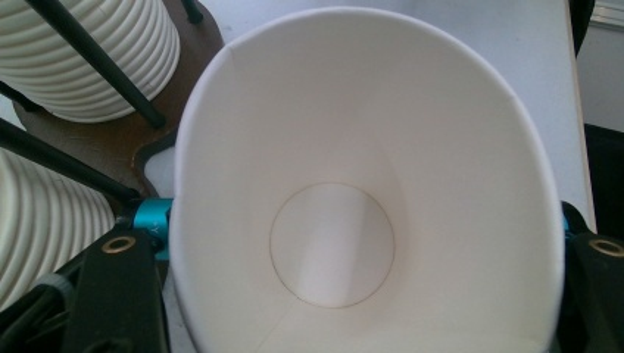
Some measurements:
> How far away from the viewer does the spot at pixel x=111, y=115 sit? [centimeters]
about 14.8cm
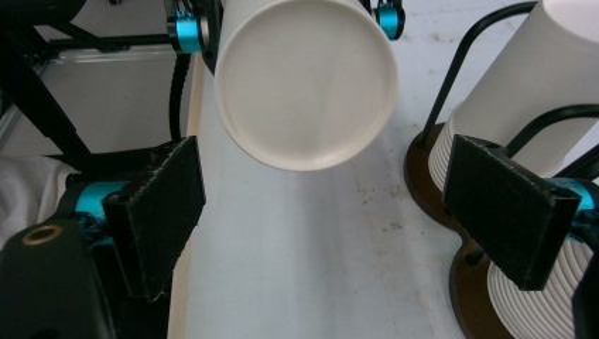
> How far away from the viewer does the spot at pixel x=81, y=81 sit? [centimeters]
about 129.6cm
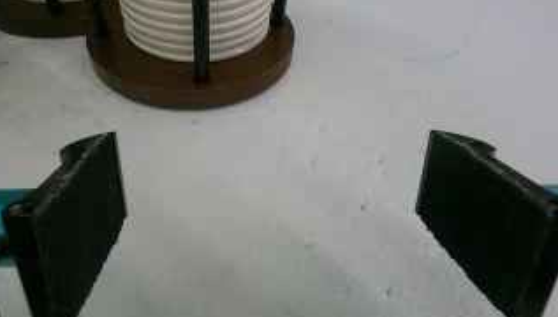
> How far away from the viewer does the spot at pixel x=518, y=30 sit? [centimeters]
about 25.5cm
